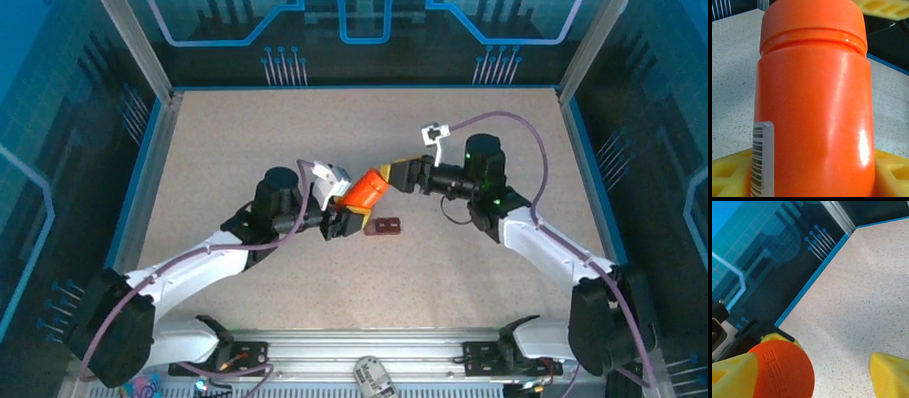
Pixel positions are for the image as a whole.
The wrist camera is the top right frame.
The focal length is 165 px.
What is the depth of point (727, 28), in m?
0.547
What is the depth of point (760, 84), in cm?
6.2
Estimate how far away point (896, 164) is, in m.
0.070
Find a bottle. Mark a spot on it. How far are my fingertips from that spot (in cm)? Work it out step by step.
Where the fingertips would meet: at (813, 155), depth ≈ 9.3 cm
Bottle: at (815, 112), depth ≈ 5.3 cm
Ahead = object depth − fingertip depth = 5.3 − 9.3 = -4.0 cm
Right of the fingertips ≈ 0.0 cm
Down from the fingertips ≈ -2.9 cm
Distance = √(ahead² + right² + down²) = √((-4.0)² + 0.0² + (-2.9)²) = 4.9 cm
